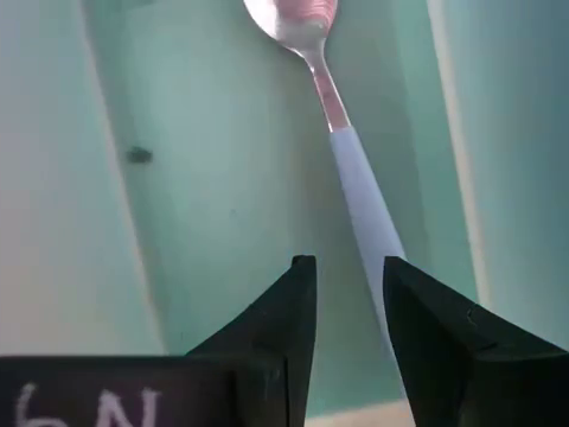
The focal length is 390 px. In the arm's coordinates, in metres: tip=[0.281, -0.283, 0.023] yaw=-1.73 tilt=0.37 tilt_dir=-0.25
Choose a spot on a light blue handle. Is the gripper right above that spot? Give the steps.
Light blue handle: at (377, 237)
Where the gripper would land: (348, 266)
Error right in the picture: about 0.009 m
Error up in the picture: about 0.011 m
Picture right, in the arm's axes = (cos(yaw), sin(yaw)) = (cos(-1.73), sin(-1.73)) = (-0.159, -0.987)
Picture up, in the arm's axes = (-sin(yaw), cos(yaw)) = (0.987, -0.159)
Move = error right * picture right + error up * picture up = 0.009 * (-0.159, -0.987) + 0.011 * (0.987, -0.159) = (0.009, -0.011) m
Goal = tip + move = (0.281, -0.283) + (0.009, -0.011) = (0.290, -0.294) m
Length of the move = sqrt(0.009^2 + (-0.011)^2) = 0.014 m
Lined up (within 0.02 m)? 0.014 < 0.02, so yes
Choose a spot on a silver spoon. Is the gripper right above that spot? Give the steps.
Silver spoon: at (295, 21)
Where the gripper would land: (348, 266)
Error right in the picture: about -0.019 m
Error up in the picture: about 0.079 m
Picture right, in the arm's axes = (cos(yaw), sin(yaw)) = (cos(-1.73), sin(-1.73)) = (-0.159, -0.987)
Picture up, in the arm's axes = (-sin(yaw), cos(yaw)) = (0.987, -0.159)
Move = error right * picture right + error up * picture up = -0.019 * (-0.159, -0.987) + 0.079 * (0.987, -0.159) = (0.081, 0.006) m
Goal = tip + move = (0.281, -0.283) + (0.081, 0.006) = (0.362, -0.277) m
Length of the move = sqrt(0.081^2 + 0.006^2) = 0.081 m
Lined up (within 0.02 m)? 0.081 >= 0.02, so no
